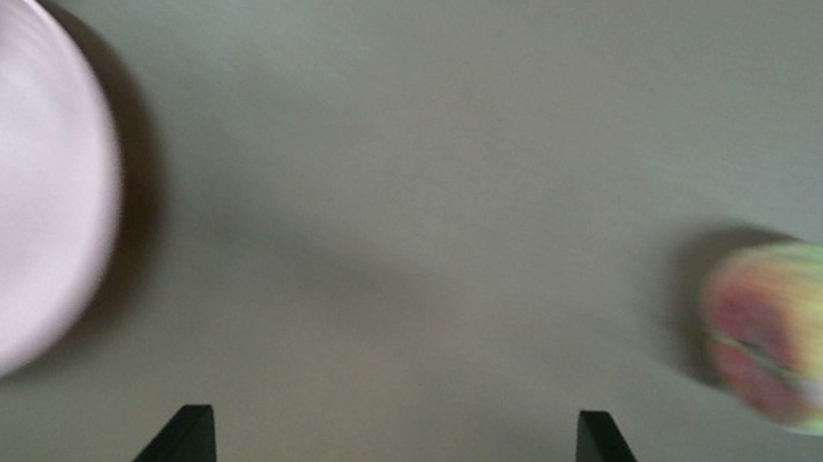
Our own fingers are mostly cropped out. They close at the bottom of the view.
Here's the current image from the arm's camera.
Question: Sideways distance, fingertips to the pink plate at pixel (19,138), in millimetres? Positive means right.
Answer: -185

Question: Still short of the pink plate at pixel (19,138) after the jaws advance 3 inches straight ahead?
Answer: Yes

